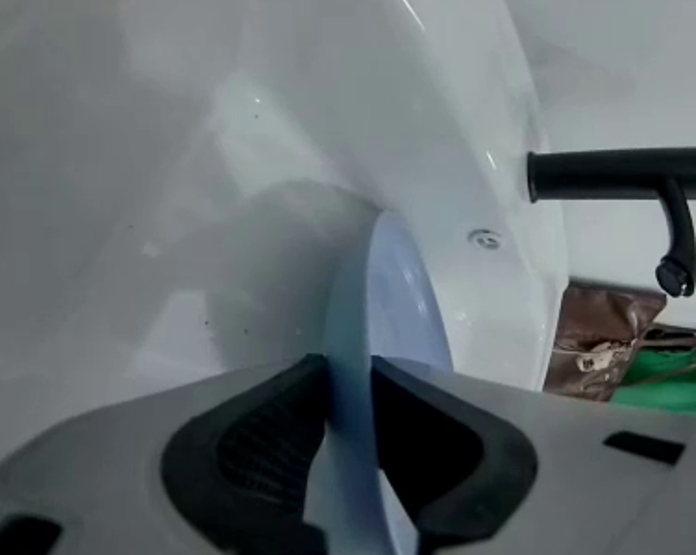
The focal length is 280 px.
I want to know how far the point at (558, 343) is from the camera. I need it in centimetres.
50.7 cm
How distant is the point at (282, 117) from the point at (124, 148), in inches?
3.8 in
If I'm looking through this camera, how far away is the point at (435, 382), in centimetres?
9.2 cm
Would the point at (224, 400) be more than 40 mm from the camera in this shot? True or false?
true
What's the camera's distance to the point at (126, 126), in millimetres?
107 mm
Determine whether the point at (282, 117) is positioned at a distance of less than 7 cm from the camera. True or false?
false
